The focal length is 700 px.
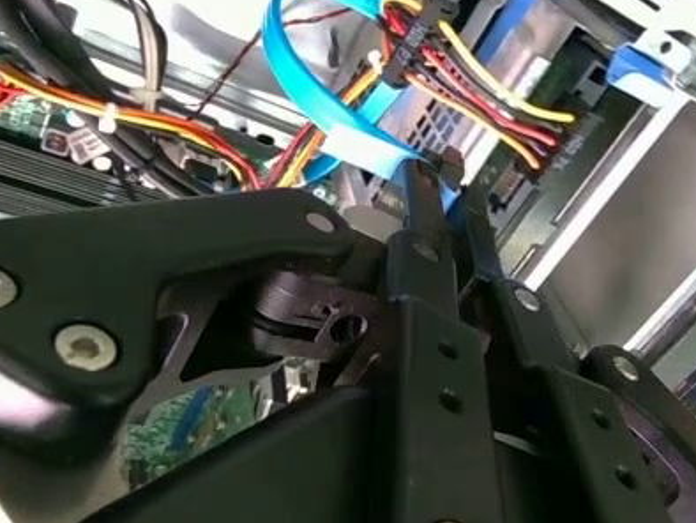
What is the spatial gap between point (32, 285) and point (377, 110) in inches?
7.86

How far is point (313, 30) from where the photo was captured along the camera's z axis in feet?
1.03

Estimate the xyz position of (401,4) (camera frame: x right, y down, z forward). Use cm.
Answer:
(1.4, -6.5, 17.6)

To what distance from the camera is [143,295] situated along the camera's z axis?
0.268 ft

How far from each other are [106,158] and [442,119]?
160mm

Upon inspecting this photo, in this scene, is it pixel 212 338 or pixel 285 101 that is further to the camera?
pixel 285 101

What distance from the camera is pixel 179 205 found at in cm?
10.1

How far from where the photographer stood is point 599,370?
0.12 meters

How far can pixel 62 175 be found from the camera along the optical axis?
0.32m

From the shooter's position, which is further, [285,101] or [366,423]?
[285,101]

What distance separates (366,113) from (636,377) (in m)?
0.17

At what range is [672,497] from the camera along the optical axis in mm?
105

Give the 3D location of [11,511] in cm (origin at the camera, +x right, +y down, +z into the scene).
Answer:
(-3.1, 2.3, 6.5)

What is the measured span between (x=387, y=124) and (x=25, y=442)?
206mm

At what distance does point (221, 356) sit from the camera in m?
0.11

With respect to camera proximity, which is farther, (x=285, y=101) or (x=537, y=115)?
(x=285, y=101)

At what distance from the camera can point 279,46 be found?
6.40 inches

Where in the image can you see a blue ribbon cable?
(292, 69)
